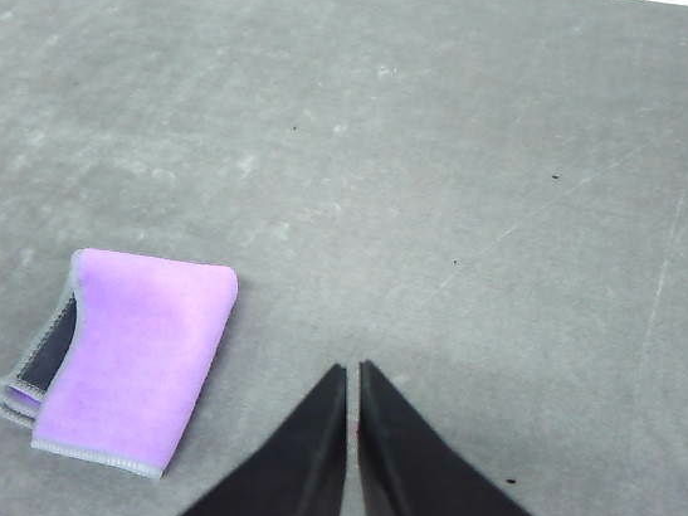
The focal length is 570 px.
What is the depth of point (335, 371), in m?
0.121
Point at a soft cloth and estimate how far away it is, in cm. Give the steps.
Location: (105, 387)
Edges: (66, 454), (144, 256)
Span in the image = sqrt((144 - 66)^2 + (454 - 256)^2) = 213 px
True span: about 12.5 cm
Distance = focal length * true span / span in the image = 570 * 12.5 / 213 = 33.5 cm
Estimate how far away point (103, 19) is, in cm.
61.5
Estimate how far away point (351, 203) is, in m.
0.450
